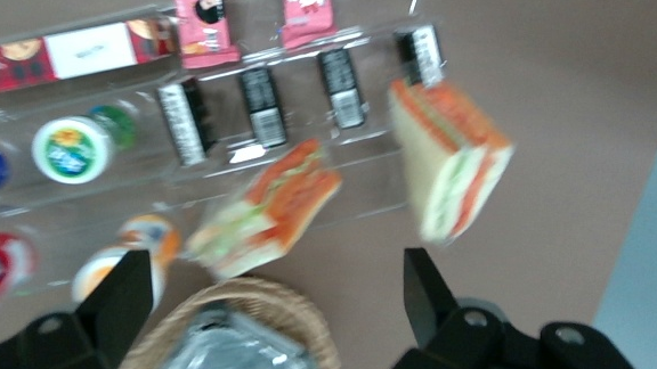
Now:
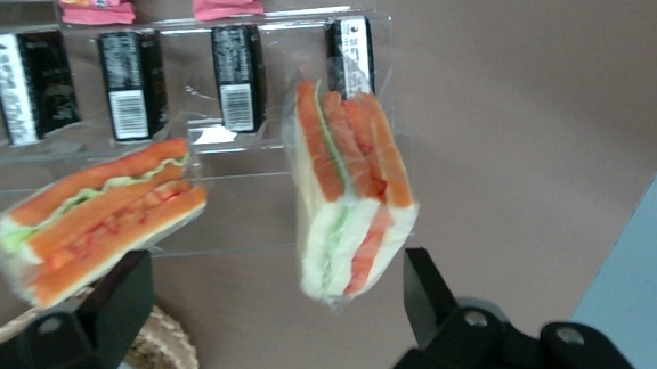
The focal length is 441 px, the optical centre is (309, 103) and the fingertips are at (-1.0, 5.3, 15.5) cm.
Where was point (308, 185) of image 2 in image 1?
[428, 149]
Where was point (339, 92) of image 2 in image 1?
[421, 84]
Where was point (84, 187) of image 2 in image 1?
[271, 179]
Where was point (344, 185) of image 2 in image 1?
[458, 142]
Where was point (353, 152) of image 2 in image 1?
[454, 121]
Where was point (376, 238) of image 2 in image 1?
[480, 179]
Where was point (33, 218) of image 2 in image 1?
[257, 200]
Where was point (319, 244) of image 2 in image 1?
[441, 190]
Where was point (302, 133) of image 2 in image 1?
[411, 116]
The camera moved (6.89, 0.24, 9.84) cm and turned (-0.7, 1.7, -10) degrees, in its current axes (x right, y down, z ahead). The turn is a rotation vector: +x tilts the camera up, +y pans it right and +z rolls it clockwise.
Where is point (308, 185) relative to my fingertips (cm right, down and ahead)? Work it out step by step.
Match in image 1: (428, 149)
Lens distortion: small
With the camera's turn undone = (428, 149) rotated by (0.7, -1.7, 10) degrees = (405, 162)
Shift in x = 405 - 308 = 97 px
Pixels from centre = 405 - 309 = 96 px
Depth = (focal length × move right - pixels from centre × move ahead) / shift = (441 × 6.89 - 96 × 9.84) / 97 = (3038.49 - 944.64) / 97 = 2093.85 / 97 = 21.6 cm
Right of the camera = (x - centre x) × depth / focal length = (308 - 309) × 21.6 / 441 = 0.0 cm
Down from the camera = (y - centre y) × depth / focal length = (185 - 103) × 21.6 / 441 = 4.0 cm
Offset = (right, down, depth) - fingertips = (0.0, 4.0, 21.6) - (-1.0, 5.3, 15.5) = (1.0, -1.3, 6.1) cm
Between the fingers? no
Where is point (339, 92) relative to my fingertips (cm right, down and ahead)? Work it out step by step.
Match in image 1: (421, 84)
Lens distortion: small
With the camera's turn undone = (421, 84) rotated by (0.7, -1.7, 10) degrees = (409, 97)
Shift in x = 409 - 339 = 70 px
Pixels from centre = 409 - 309 = 100 px
Depth = (focal length × move right - pixels from centre × move ahead) / shift = (441 × 6.89 - 100 × 9.84) / 70 = (3038.49 - 984) / 70 = 2054.49 / 70 = 29.3 cm
Right of the camera = (x - centre x) × depth / focal length = (339 - 309) × 29.3 / 441 = 2.0 cm
Down from the camera = (y - centre y) × depth / focal length = (92 - 103) × 29.3 / 441 = -0.7 cm
Offset = (right, down, depth) - fingertips = (2.0, -0.7, 29.3) - (-1.0, 5.3, 15.5) = (3.0, -6.0, 13.8) cm
Between the fingers? no
